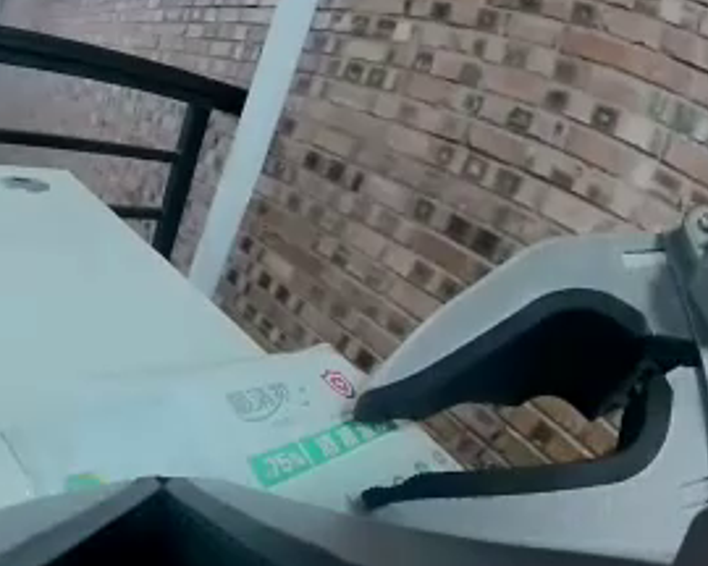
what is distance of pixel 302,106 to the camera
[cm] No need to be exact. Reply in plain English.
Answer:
The estimated depth of pixel 302,106 from the camera is 104 centimeters.
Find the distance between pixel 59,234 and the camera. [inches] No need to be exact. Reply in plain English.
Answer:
Pixel 59,234 appears at a camera distance of 12 inches.
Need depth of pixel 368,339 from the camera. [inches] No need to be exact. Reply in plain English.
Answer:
From the lens, pixel 368,339 is about 39 inches away.
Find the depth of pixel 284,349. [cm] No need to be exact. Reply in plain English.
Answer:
Pixel 284,349 lies at roughly 111 centimeters from the camera.
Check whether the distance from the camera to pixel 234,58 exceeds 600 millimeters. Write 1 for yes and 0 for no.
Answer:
1
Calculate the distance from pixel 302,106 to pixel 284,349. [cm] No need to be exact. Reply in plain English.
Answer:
Measured point to point, pixel 302,106 and pixel 284,349 are 67 centimeters apart.
